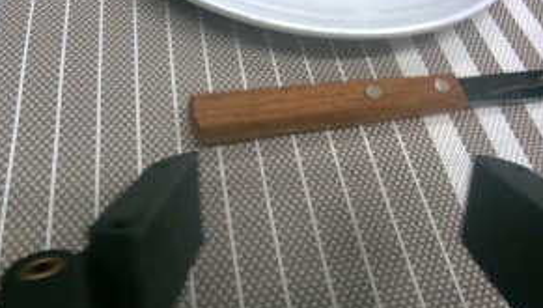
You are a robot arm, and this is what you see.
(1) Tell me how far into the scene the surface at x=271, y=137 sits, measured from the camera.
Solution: It's roughly 0.137 metres from the lens.
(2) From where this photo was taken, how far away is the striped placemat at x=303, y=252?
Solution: Its depth is about 0.119 metres.
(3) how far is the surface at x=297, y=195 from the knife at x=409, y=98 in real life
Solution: ~0.054 metres
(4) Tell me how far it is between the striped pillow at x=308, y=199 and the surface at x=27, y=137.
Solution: I don't see the striped pillow anywhere in the frame.
